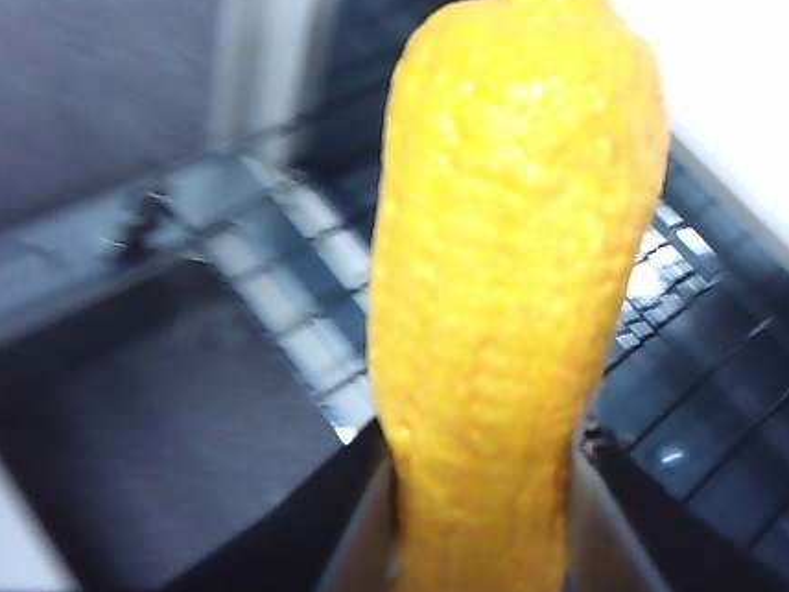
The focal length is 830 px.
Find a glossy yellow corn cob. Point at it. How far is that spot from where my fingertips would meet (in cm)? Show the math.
Where the fingertips would meet: pixel (482, 440), depth: about 13.4 cm
Glossy yellow corn cob: pixel (528, 135), depth: about 9.5 cm
Ahead = object depth - fingertip depth = 9.5 - 13.4 = -3.9 cm
Right of the fingertips: about 0.5 cm
Down from the fingertips: about -4.2 cm
Distance = sqrt(ahead^2 + right^2 + down^2) = sqrt((-3.9)^2 + 0.5^2 + (-4.2)^2) = 5.8 cm
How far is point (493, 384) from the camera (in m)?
0.108
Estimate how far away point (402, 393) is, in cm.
11.4
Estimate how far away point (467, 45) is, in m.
0.098
